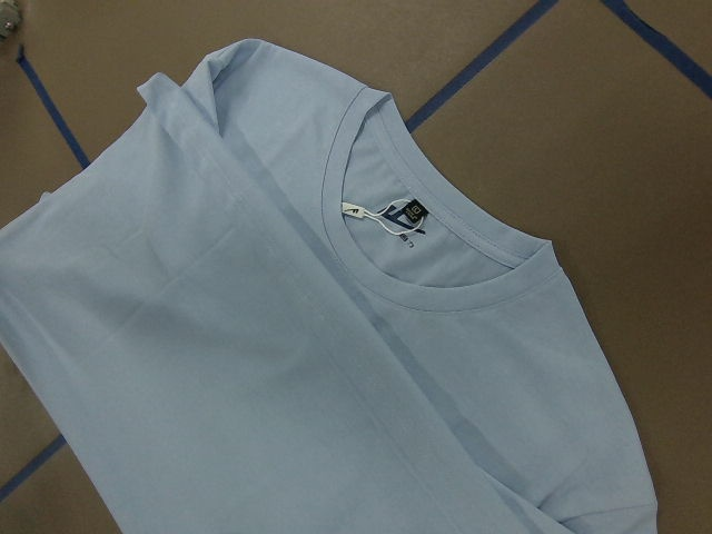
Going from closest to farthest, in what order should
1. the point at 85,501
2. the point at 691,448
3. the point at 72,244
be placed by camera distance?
the point at 691,448 < the point at 85,501 < the point at 72,244

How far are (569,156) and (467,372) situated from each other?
0.527 feet

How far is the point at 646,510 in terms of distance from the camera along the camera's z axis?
1.014 ft

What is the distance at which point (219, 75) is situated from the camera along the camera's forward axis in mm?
436

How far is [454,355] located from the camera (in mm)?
354

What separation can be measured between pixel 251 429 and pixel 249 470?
3.0 centimetres

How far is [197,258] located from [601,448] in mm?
328

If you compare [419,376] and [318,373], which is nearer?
[419,376]

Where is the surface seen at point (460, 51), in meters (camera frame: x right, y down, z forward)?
(0.075, -0.156, 0.376)

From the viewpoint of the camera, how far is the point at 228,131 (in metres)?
0.428

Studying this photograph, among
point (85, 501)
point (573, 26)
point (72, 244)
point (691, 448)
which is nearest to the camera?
point (691, 448)

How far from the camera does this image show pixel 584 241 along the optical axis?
0.337m

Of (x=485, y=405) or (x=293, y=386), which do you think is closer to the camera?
(x=485, y=405)

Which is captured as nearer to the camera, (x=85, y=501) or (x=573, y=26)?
(x=573, y=26)

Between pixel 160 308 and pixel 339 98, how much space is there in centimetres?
22.8

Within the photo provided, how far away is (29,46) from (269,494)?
49.5 cm

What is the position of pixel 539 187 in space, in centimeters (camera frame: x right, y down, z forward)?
(12.3, -5.3, 34.9)

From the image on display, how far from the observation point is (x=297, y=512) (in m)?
0.377

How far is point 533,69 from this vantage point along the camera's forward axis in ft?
1.175

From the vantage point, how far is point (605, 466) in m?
0.318

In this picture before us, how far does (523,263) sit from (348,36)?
0.223m

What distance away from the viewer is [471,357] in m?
0.350

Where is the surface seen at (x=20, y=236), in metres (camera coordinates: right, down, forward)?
(-0.326, -0.028, 0.496)
